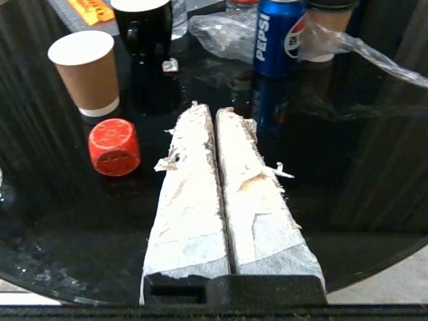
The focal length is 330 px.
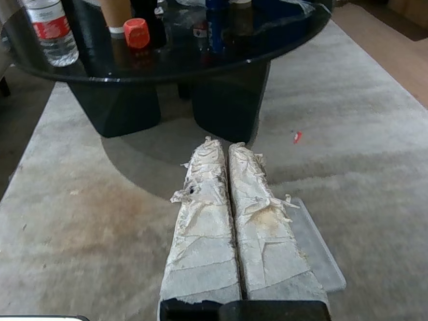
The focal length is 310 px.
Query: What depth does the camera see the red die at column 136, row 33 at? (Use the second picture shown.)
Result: Maybe 679 millimeters.
